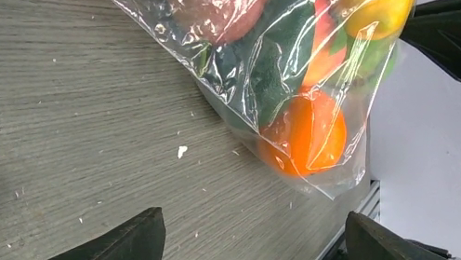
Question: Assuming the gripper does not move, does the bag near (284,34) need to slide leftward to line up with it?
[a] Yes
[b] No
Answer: [a] Yes

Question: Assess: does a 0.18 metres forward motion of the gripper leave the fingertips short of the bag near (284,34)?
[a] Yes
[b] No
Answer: [b] No

